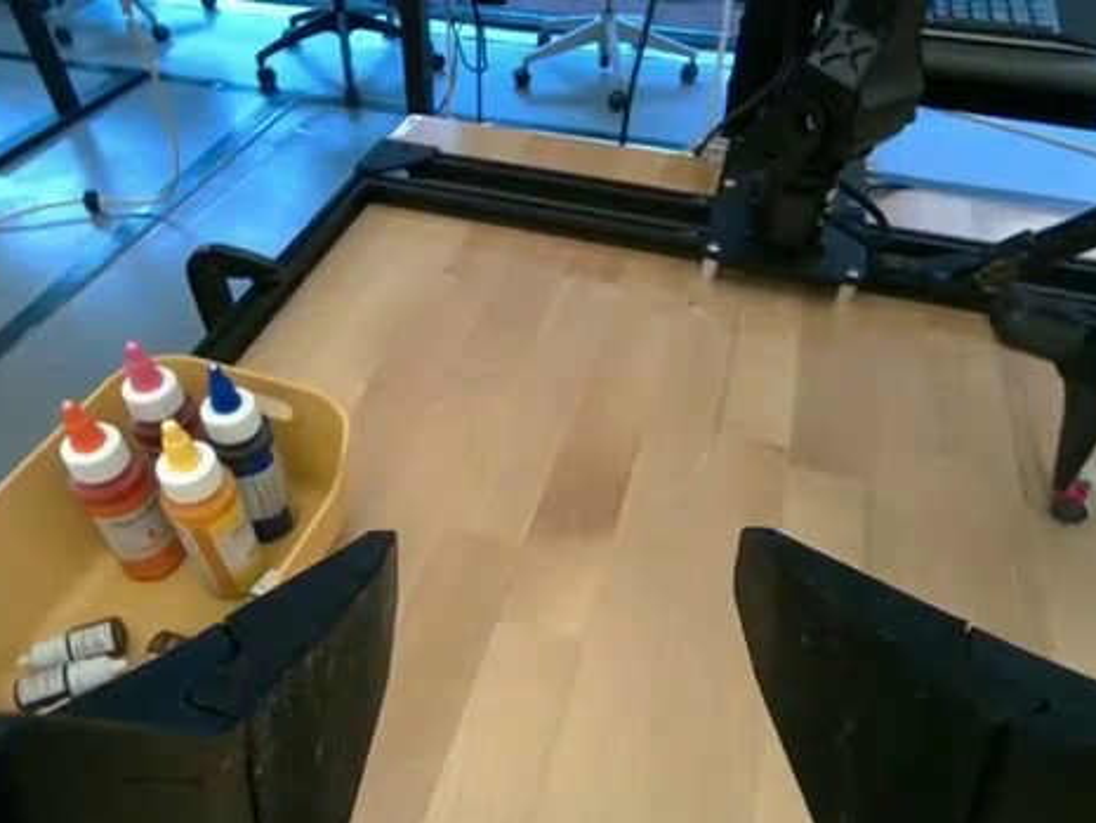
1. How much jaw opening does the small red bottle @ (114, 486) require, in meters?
Just about 0.034 m.
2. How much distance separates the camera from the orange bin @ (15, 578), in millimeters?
The camera is 378 mm from the orange bin @ (15, 578).
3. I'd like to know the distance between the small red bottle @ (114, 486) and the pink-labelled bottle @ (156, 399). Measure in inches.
Somewhere around 1.9 in.
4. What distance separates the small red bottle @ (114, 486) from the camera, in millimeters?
Estimated at 367 mm.
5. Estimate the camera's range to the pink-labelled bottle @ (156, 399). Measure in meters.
Looks like 0.384 m.
